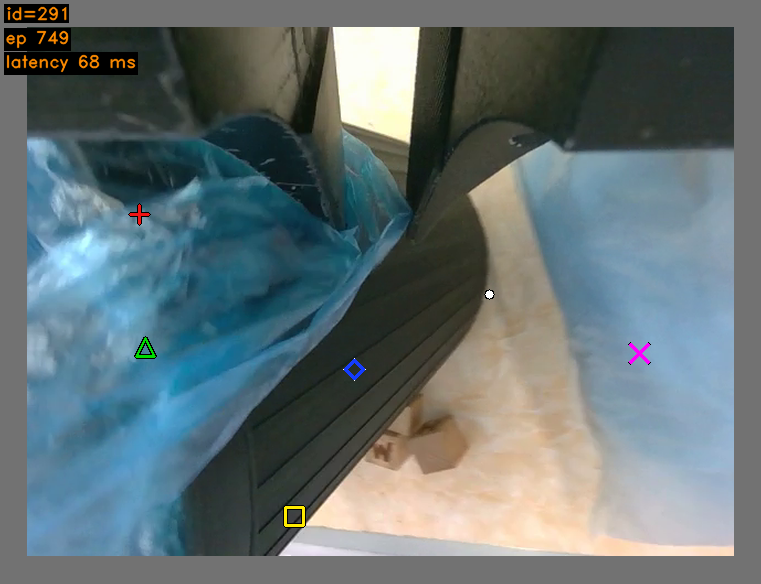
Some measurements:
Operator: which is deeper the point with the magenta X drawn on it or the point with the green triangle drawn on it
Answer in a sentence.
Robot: The point with the magenta X drawn on it is deeper.
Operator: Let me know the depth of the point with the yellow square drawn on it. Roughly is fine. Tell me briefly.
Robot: Around 154 mm.
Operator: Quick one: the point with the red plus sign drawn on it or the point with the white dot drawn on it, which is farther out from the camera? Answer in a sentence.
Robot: I think the point with the white dot drawn on it.
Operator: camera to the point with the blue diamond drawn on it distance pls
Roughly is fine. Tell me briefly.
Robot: Approximately 180 mm.
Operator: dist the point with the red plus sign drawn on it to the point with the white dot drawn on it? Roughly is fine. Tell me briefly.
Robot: About 260 mm apart.
